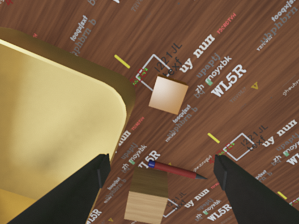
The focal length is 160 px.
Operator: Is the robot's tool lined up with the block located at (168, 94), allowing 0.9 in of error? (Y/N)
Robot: N
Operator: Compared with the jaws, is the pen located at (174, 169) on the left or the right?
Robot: right
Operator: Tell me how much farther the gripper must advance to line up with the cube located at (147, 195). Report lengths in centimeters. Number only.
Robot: 6.7
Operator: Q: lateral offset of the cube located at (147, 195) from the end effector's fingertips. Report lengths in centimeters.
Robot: 1.7 to the left
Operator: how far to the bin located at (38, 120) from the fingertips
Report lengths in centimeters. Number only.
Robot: 19.7
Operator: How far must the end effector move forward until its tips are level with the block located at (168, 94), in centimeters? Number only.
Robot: 8.3
